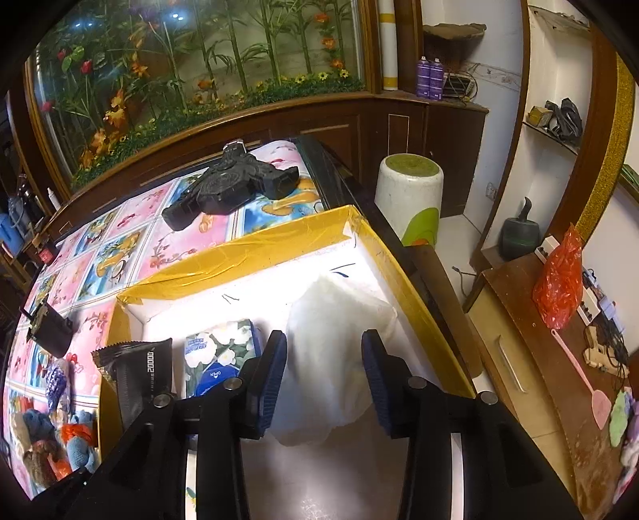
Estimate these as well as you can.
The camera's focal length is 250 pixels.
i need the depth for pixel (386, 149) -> About 1051 mm
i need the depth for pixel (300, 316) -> About 162 mm
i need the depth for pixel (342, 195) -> About 283 mm
